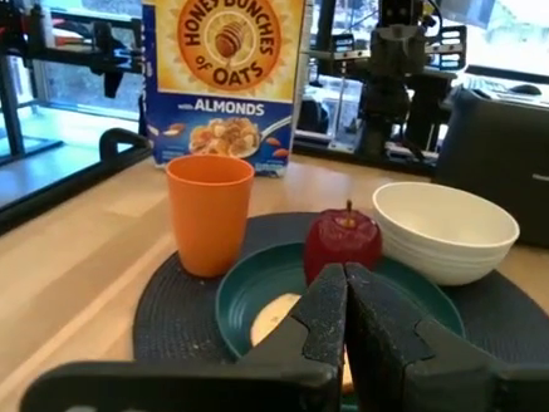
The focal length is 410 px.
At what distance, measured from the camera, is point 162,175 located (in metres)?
0.637

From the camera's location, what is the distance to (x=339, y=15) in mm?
1282

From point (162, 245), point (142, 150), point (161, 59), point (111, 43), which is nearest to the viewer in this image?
point (162, 245)

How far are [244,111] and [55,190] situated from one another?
28.0 cm

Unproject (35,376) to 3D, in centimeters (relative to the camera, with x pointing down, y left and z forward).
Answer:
(12.0, 16.7, 29.5)

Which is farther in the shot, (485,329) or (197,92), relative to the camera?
(197,92)

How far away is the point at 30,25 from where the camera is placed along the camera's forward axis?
2209 mm

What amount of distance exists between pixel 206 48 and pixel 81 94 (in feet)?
12.020

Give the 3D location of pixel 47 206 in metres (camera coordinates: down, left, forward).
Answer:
(0.001, 0.270, 0.502)

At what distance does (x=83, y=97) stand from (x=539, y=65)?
396.5cm

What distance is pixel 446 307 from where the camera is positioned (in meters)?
0.341

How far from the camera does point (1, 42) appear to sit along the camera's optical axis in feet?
7.179

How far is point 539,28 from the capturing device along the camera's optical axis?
3114 millimetres

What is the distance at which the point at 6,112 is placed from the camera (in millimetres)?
2853

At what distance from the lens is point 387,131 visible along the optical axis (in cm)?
74.1

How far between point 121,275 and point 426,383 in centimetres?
39.3

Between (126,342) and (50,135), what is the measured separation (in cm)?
358.6

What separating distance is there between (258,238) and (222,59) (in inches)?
11.12

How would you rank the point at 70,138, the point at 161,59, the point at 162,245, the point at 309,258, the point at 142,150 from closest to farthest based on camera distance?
1. the point at 309,258
2. the point at 162,245
3. the point at 161,59
4. the point at 142,150
5. the point at 70,138

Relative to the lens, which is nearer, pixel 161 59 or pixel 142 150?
pixel 161 59

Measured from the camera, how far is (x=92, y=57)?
2210 millimetres

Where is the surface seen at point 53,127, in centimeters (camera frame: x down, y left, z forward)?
(-66.9, 187.9, 358.8)

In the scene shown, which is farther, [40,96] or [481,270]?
[40,96]
